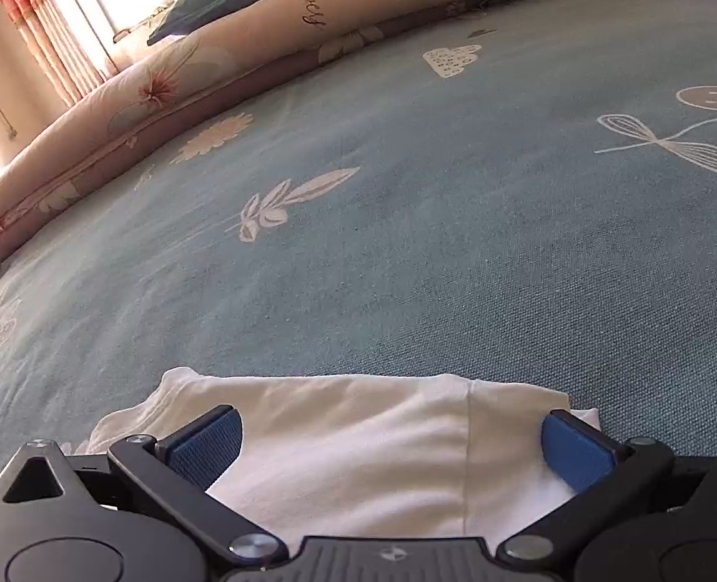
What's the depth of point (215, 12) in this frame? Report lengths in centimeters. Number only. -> 79.5
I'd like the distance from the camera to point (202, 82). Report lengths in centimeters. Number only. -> 76.8
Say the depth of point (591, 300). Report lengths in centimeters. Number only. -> 18.4
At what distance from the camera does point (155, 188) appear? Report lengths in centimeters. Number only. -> 60.1
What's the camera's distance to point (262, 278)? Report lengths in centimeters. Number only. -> 31.3
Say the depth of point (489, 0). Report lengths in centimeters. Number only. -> 68.8
